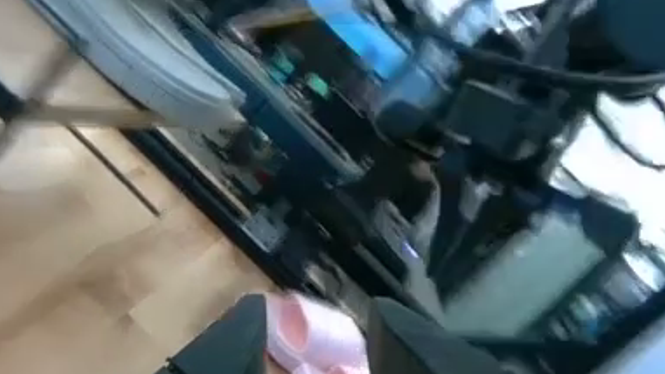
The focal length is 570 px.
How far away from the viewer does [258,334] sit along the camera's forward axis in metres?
0.086

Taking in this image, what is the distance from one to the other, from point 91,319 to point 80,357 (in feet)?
0.141

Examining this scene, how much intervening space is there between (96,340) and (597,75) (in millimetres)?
360

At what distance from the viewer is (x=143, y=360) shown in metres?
0.389

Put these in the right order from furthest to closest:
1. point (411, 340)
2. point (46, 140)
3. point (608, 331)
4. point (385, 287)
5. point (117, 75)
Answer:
point (385, 287) → point (608, 331) → point (46, 140) → point (117, 75) → point (411, 340)

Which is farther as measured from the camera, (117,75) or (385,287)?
(385,287)

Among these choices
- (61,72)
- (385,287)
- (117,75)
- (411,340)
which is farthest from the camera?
(385,287)

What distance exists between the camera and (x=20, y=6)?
292 millimetres

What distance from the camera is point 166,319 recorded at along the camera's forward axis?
456 mm

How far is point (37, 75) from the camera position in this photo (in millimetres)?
247

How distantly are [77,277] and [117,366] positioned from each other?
0.278ft

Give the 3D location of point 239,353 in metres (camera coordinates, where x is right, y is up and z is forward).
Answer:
(-0.013, -0.023, 0.077)

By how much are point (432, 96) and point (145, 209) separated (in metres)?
0.337

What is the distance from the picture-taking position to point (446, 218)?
1.333ft

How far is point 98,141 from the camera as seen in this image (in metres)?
0.648

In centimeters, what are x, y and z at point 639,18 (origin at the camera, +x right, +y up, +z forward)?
(15.9, 8.8, 32.0)

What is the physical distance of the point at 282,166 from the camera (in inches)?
41.25

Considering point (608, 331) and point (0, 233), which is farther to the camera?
point (608, 331)

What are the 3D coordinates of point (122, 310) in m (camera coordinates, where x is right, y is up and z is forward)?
(-0.163, -0.096, 0.418)

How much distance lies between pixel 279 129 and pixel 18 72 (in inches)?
32.38

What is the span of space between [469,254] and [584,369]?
0.493 meters

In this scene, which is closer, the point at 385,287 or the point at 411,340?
the point at 411,340

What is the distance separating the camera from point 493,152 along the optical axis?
0.382m
